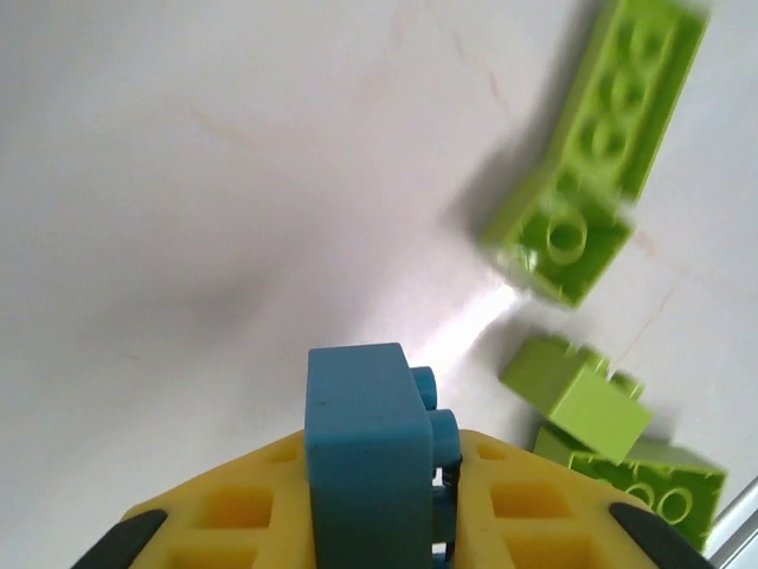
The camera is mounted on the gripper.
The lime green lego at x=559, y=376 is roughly one inch across.
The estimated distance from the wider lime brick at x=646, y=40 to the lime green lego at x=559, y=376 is four inches.
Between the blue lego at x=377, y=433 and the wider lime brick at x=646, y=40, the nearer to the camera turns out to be the blue lego.
